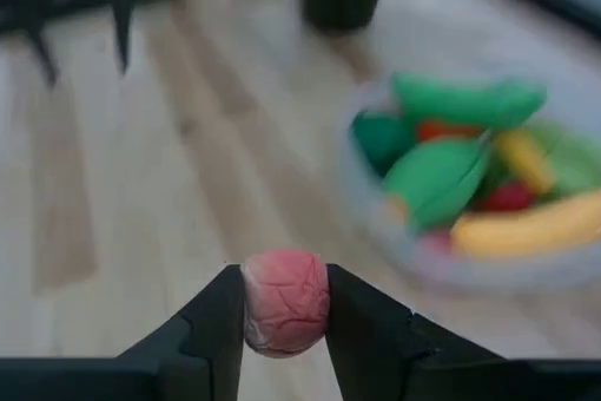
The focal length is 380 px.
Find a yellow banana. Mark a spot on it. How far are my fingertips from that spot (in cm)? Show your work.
Where the fingertips would meet: pixel (283, 279), depth ≈ 10.9 cm
Yellow banana: pixel (516, 148), depth ≈ 24.0 cm
Forward = object depth - fingertip depth = 24.0 - 10.9 = 13.1 cm
Right of the fingertips ≈ 16.0 cm
Down from the fingertips ≈ -6.0 cm
Straight-line distance = √(forward² + right² + down²) = √(13.1² + 16.0² + (-6.0)²) = 21.5 cm
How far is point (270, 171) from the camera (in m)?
0.310
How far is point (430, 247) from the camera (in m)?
0.218
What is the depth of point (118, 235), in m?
0.288
